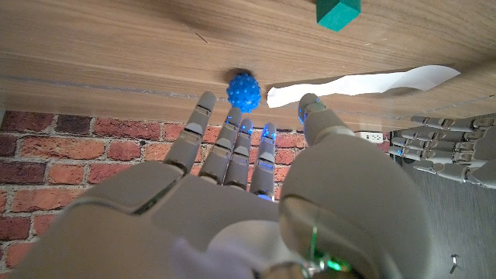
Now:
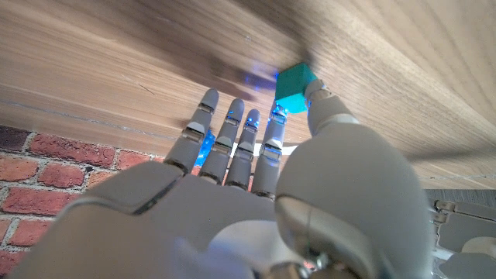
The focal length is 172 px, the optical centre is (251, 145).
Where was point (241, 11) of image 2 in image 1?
out of view
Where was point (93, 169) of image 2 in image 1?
[146, 142]
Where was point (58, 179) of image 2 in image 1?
[122, 154]
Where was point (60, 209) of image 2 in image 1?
hidden
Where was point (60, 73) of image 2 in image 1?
[128, 36]
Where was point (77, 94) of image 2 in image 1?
[137, 60]
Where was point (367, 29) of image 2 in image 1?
out of view
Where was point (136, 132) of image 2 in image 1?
[181, 96]
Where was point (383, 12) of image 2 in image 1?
out of view
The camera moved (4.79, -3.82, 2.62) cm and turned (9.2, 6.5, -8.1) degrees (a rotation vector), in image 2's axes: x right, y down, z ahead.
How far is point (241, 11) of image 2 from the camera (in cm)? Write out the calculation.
Match in image 1: out of view, so can't triangulate
Depth by eye: about 10.2 cm
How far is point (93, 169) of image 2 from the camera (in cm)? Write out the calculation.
Match in image 1: (146, 142)
Lens distortion: small
With the camera's turn undone = (146, 142) rotated by (-9.2, -6.5, 8.1) degrees = (116, 153)
Disparity in x = 116 - 93 = 23 px
Pixels from centre = 116 - 251 = -135 px
Depth = (focal length * move right - pixels from centre * move ahead) / disparity = (172 * 4.79 - (-135) * 2.62) / 23 = (823.88 - (-353.7)) / 23 = 1177.58 / 23 = 51.2 cm
